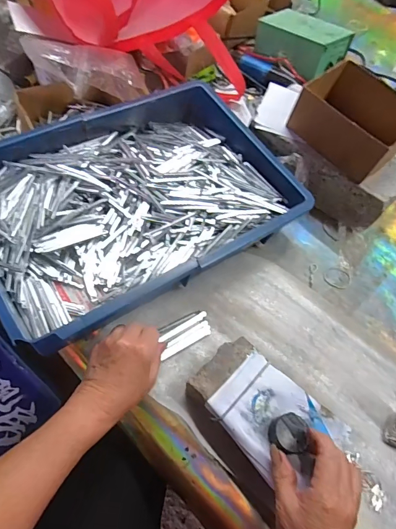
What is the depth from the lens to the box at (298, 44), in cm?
70.7
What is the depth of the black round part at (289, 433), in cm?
38.9
